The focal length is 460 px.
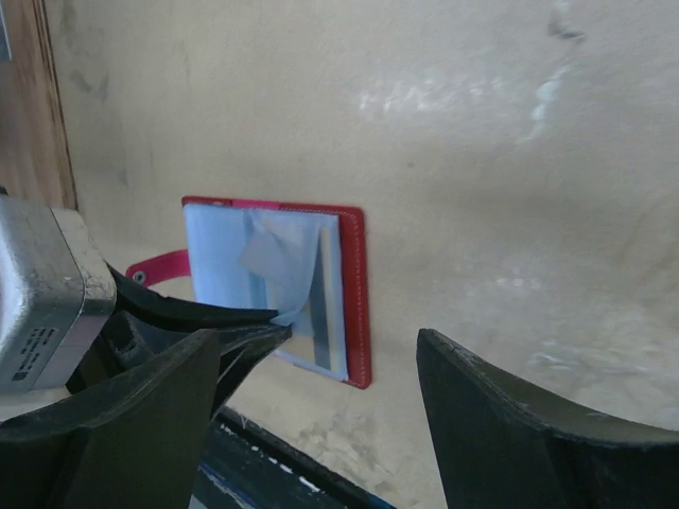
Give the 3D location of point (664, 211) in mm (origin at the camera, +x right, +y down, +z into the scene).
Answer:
(108, -14, 157)

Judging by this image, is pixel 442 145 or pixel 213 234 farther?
pixel 213 234

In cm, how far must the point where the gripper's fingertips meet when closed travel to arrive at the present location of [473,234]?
9.2

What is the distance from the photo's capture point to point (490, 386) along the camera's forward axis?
0.093 m

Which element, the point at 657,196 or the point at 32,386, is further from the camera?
the point at 657,196

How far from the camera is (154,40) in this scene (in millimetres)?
308

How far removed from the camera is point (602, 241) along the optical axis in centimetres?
17.1

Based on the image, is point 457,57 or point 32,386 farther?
point 457,57

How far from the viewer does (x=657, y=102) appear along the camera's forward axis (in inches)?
5.92

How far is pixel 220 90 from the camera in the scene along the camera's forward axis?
0.279 m

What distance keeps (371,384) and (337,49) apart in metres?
0.178

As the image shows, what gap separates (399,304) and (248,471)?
22.9 centimetres

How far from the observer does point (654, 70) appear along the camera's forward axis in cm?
14.9

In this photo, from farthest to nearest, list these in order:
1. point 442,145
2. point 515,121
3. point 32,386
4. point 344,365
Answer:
point 344,365 > point 442,145 > point 515,121 > point 32,386

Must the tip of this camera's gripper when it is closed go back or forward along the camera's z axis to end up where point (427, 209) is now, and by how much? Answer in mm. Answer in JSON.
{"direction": "forward", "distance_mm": 64}

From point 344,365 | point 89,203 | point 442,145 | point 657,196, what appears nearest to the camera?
point 657,196

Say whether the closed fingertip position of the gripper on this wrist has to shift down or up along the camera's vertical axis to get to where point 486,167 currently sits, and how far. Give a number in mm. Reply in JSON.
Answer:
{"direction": "up", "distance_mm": 64}

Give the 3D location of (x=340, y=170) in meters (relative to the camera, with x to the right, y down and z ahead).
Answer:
(0.000, -0.043, 0.237)

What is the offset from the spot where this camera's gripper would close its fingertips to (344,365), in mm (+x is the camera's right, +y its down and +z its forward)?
(10, 35, 116)

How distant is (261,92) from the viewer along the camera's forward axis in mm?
258

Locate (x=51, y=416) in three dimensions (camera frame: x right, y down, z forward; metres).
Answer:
(-0.047, 0.026, 0.072)

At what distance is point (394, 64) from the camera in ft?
0.670

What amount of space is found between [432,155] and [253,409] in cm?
24.4

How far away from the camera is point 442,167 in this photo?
7.95 inches

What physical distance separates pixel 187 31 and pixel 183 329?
192 mm

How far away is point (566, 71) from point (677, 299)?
0.287ft

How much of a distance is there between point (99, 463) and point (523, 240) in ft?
0.551
